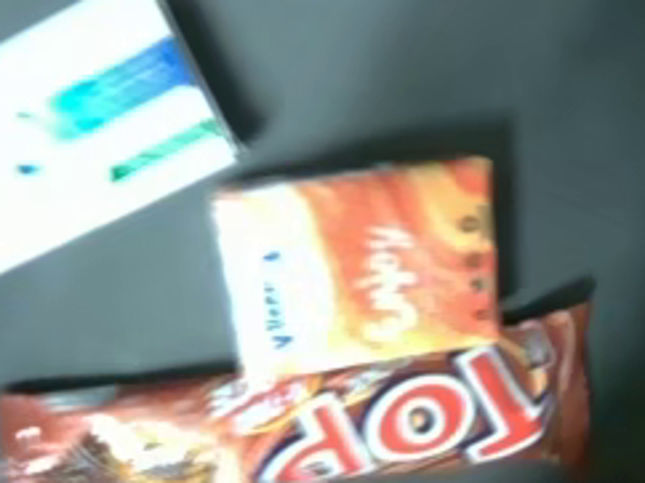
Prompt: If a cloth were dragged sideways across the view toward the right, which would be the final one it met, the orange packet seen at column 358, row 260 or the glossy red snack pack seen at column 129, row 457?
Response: The orange packet

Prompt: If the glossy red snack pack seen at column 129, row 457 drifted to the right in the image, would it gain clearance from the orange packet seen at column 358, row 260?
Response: No

